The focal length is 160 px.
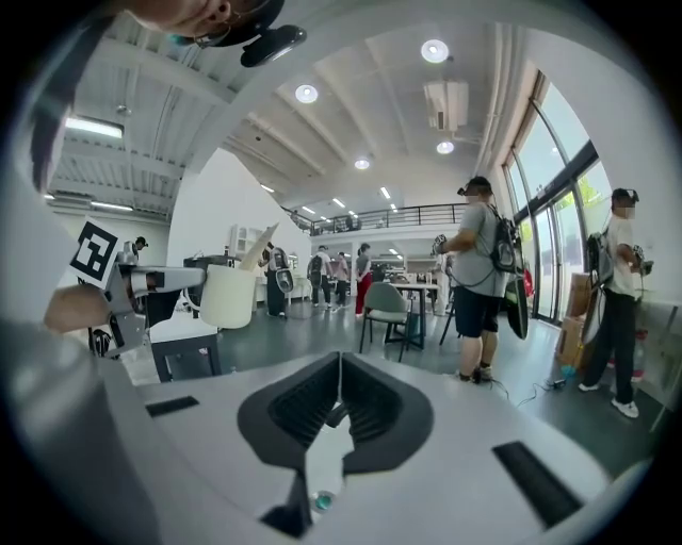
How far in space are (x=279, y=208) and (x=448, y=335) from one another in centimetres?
504.8

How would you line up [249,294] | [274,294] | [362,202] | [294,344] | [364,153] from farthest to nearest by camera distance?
[362,202], [364,153], [274,294], [294,344], [249,294]

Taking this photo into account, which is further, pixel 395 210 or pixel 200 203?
pixel 395 210

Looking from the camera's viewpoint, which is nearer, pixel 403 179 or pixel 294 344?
pixel 294 344

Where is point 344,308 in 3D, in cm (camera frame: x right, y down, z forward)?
(2.0, 98.9, 442.0)

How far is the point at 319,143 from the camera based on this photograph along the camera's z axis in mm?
5762

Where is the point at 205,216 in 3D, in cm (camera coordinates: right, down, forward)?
(-269.1, -109.3, 244.8)

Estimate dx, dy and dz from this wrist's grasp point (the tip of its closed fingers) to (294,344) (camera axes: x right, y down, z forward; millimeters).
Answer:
(-625, 865, 1804)

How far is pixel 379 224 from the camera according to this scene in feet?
22.616

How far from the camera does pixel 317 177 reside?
7.858 metres

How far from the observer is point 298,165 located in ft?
22.250

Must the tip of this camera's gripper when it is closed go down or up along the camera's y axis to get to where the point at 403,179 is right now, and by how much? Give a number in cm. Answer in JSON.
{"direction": "up", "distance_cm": 413.4}

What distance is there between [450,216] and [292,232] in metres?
5.860

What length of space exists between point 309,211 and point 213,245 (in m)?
7.320

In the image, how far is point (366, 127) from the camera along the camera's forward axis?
4.782 m

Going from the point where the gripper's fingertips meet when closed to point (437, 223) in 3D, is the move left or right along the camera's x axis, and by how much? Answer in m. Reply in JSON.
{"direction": "right", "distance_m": 3.662}

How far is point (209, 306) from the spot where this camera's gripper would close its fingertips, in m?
0.238

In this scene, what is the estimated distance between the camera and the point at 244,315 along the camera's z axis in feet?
0.807

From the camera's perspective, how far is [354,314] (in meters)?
3.715

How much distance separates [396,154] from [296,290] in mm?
7064

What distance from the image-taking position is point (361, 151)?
6.232 m

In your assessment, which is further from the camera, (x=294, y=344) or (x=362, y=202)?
(x=362, y=202)

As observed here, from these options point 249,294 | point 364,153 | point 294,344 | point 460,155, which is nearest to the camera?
point 249,294

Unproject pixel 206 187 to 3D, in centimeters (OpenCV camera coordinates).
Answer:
(-270.9, -167.5, 236.2)

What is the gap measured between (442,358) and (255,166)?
927.4 cm

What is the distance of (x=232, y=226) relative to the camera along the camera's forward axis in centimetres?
310.8

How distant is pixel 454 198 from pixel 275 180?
8.559 meters
